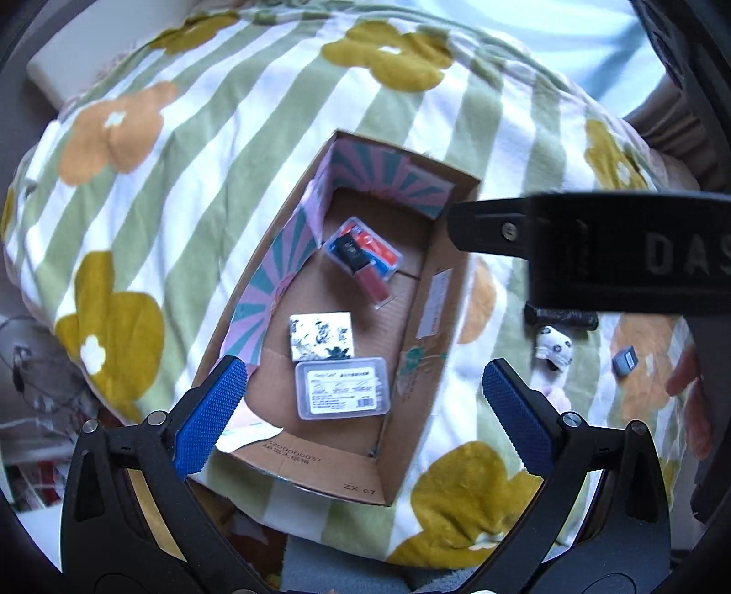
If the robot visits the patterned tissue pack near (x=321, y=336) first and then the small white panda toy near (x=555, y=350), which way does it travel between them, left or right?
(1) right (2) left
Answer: 1
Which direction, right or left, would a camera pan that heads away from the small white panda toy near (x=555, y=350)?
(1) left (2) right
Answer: 1
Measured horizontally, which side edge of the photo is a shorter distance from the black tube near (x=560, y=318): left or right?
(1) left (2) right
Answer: 2
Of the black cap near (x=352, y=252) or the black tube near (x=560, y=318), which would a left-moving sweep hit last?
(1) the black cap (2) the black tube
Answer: 1
